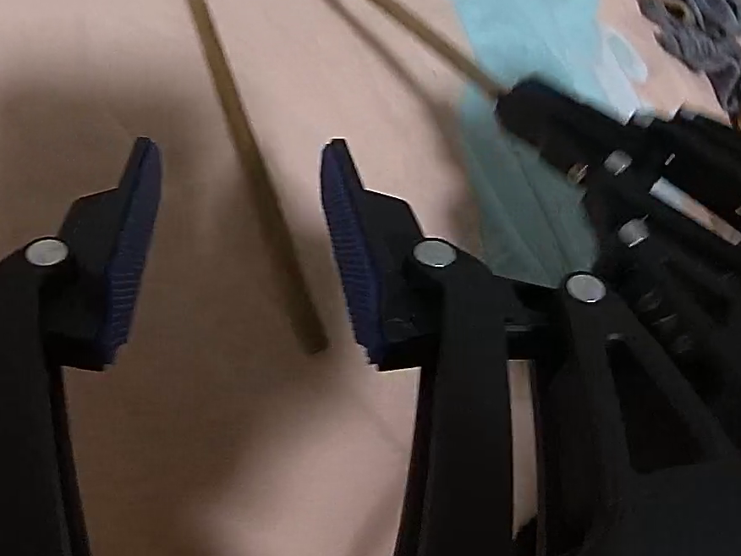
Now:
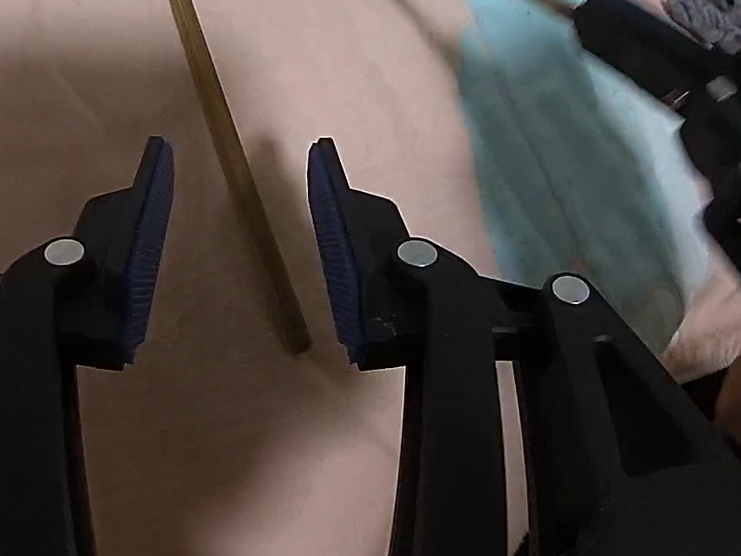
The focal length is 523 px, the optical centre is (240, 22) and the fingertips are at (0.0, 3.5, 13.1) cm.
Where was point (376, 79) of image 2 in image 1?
[386, 109]
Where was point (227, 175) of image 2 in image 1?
[252, 195]
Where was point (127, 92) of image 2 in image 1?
[165, 124]
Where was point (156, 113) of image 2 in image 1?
[188, 141]
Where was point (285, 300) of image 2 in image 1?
[303, 303]
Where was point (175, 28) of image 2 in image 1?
[206, 67]
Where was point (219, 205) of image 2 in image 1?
[244, 220]
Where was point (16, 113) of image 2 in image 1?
[66, 142]
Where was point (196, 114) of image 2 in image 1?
[226, 142]
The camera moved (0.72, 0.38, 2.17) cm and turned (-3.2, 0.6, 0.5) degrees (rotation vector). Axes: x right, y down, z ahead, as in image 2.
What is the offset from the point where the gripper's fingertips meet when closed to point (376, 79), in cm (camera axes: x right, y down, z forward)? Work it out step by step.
Match in image 1: (386, 109)
Lens distortion: small
Without the rotation = (386, 109) rotated by (3.2, -0.6, -0.5) degrees = (380, 78)
Parallax in x = 380 - 376 = 4 px, too small to triangulate
Estimated depth ≈ 19.0 cm
Right of the camera ≈ 5.1 cm
Down from the camera ≈ 2.1 cm
Offset = (right, down, depth) - fingertips = (5.1, 2.1, 19.0) - (0.0, 3.5, 13.1) = (5.1, -1.4, 5.9) cm
Between the fingers? no
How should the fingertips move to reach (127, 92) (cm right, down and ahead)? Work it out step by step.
Match in image 1: (165, 124)
Lens distortion: small
Without the rotation = (165, 124) rotated by (3.2, -0.6, -0.5) degrees = (161, 95)
Parallax in x = 161 - 127 = 34 px
Pixels from centre = 161 - 240 = -79 px
Depth = (focal length × move right - pixels from centre × move ahead) / parallax = (523 × 0.72 - (-79) × 2.17) / 34 = (376.56 - (-171.43)) / 34 = 547.99 / 34 = 16.1 cm
Right of the camera = (x - centre x) × depth / focal length = (127 - 240) × 16.1 / 523 = -3.5 cm
Down from the camera = (y - centre y) × depth / focal length = (92 - 22) × 16.1 / 523 = 2.2 cm
Offset = (right, down, depth) - fingertips = (-3.5, 2.2, 16.1) - (0.0, 3.5, 13.1) = (-3.5, -1.3, 3.0) cm
Between the fingers? no
